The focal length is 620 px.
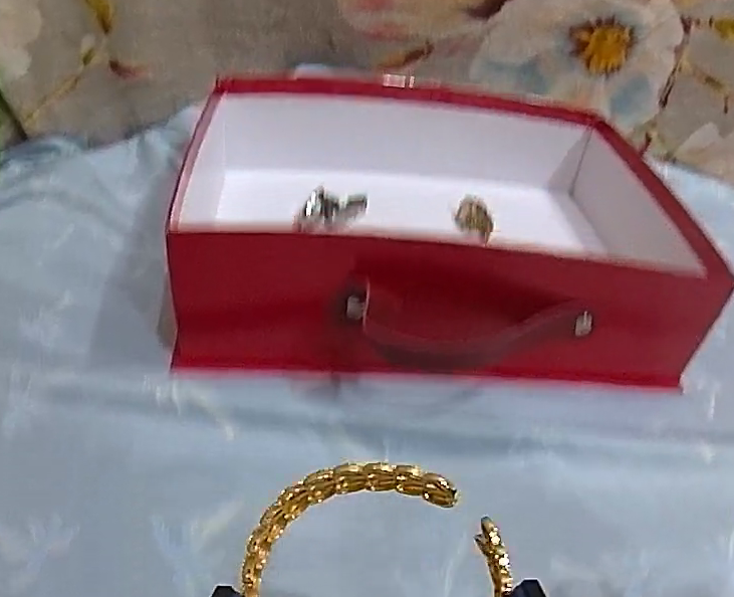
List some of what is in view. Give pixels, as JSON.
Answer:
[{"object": "gold chain bangle", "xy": [273, 532]}, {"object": "open red box", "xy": [444, 331]}]

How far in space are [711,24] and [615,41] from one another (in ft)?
0.380

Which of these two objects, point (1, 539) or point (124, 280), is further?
point (124, 280)

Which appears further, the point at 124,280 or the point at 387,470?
the point at 124,280

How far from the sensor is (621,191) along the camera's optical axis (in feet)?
1.545

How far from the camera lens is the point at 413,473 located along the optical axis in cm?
13.4

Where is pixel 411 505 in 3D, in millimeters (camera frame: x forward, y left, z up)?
(268, -20, -93)

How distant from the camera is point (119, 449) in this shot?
27.3 centimetres

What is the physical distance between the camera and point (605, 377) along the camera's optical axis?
0.368 metres

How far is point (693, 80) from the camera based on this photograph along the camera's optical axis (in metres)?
0.585

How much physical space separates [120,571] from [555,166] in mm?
479

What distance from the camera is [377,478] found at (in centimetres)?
13.4

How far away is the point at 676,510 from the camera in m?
0.282

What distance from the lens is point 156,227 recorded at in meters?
0.447

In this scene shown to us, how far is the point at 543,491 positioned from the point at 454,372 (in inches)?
3.75

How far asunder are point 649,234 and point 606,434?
19.0 cm

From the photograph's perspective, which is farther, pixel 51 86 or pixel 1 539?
pixel 51 86

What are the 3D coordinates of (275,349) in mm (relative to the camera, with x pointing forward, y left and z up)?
(334, 50, -27)
